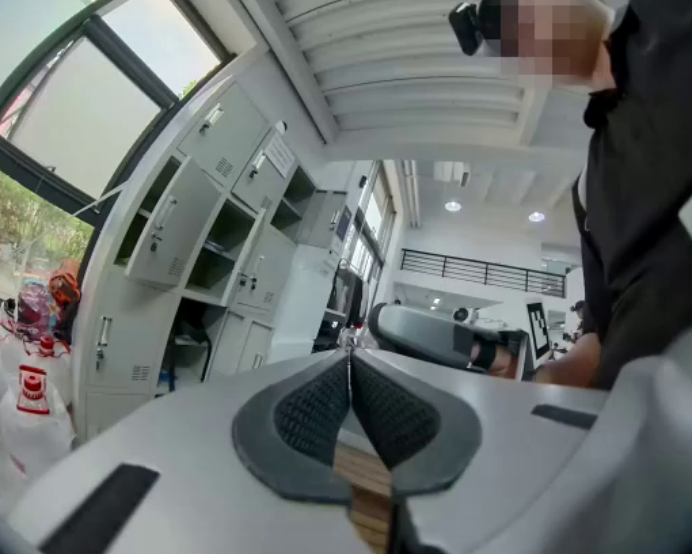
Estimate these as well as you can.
Query: dist the lockers at (182, 251) to the spot at (354, 129)? Use centimetres.
Result: 211 centimetres.
Query: how far is it the spot at (415, 243) to the spot at (528, 264)
Use centimetres.
Result: 385 centimetres.
Query: The lockers at (182, 251) is it farther from camera than the spot at (528, 264)? Answer yes or no.
Result: No.
Query: How far into the scene is the spot at (197, 93), counting from the camera? Use centimetres.
Result: 87 centimetres.
Query: Tell me the distance between the camera and the spot at (307, 82). Use centimetres.
Result: 134 centimetres.
Query: Is the spot at (415, 243) nearer to the camera than the spot at (354, 129), or the other way round?
Result: The spot at (354, 129).
Query: Depth of the spot at (418, 302) from the viewer? Use centimetres.
Result: 668 centimetres.
